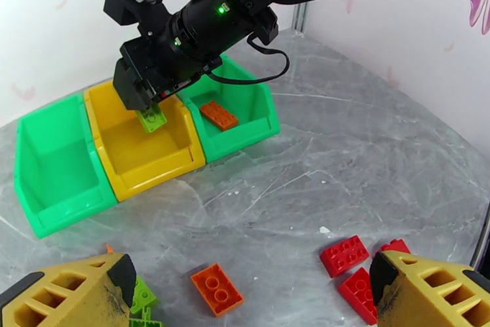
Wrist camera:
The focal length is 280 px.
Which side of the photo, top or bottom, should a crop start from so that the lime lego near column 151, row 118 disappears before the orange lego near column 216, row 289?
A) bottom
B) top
B
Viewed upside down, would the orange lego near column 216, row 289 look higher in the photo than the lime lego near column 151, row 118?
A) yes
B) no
A
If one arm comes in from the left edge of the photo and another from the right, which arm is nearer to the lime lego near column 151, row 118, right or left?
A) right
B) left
B
